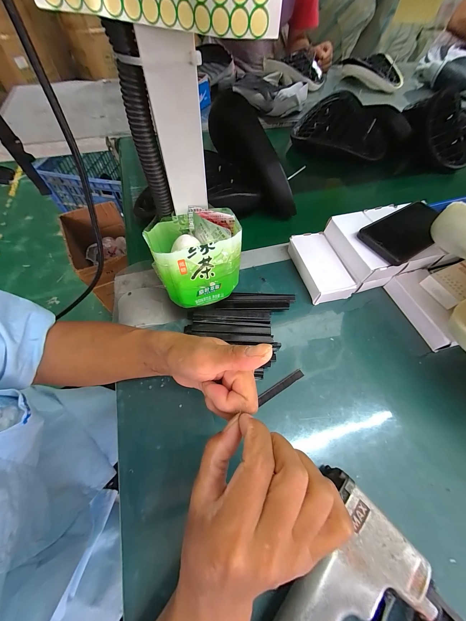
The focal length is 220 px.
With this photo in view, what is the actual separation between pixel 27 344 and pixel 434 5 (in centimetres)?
134.0

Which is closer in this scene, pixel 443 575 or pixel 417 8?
pixel 443 575

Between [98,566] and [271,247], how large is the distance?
1.848 ft

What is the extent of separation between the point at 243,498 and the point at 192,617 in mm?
90

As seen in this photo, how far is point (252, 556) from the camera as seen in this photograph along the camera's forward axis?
0.367ft

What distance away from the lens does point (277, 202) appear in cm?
42.8

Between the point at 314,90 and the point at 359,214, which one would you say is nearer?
the point at 359,214

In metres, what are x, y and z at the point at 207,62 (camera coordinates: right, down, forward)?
(-0.102, -0.981, 0.873)

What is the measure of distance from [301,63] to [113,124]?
2.842 ft

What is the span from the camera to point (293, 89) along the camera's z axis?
30.22 inches

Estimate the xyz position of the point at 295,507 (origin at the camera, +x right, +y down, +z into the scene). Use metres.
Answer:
(0.033, 0.104, 0.116)

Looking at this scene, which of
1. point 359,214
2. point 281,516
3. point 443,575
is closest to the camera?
point 281,516

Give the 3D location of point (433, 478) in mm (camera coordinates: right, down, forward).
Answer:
(222, 187, 245)

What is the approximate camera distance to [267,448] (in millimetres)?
133

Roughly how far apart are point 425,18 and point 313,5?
84.5 centimetres

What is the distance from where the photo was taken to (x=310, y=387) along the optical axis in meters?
0.29

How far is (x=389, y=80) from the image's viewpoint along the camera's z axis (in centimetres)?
92.5

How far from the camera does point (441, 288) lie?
12.69 inches

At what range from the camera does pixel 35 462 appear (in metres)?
0.26

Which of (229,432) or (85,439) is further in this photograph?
(85,439)

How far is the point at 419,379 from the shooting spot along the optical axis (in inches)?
11.98

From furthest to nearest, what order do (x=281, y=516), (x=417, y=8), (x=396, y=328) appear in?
(x=417, y=8)
(x=396, y=328)
(x=281, y=516)

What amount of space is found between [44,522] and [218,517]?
305 millimetres
